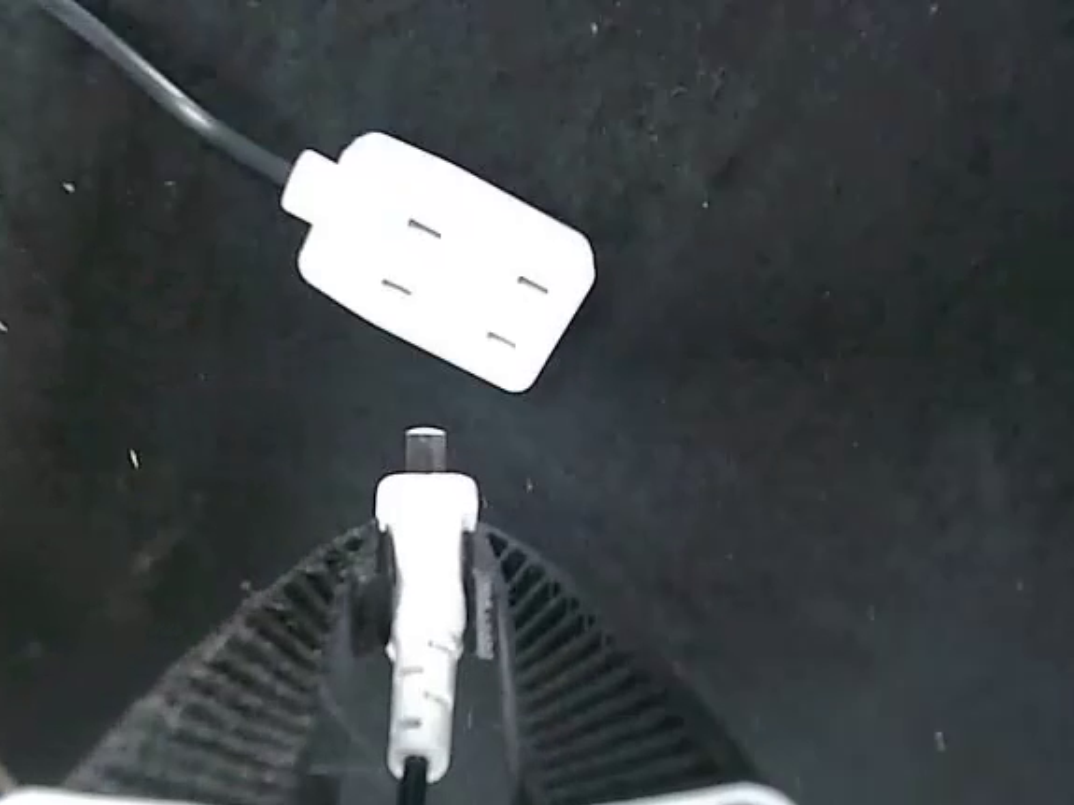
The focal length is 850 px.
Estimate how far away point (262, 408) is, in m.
0.19
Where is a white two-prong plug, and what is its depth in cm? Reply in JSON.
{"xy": [421, 615], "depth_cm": 11.5}
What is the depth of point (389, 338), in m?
0.18
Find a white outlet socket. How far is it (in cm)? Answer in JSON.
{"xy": [443, 288], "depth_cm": 15.2}
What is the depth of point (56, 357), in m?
0.18
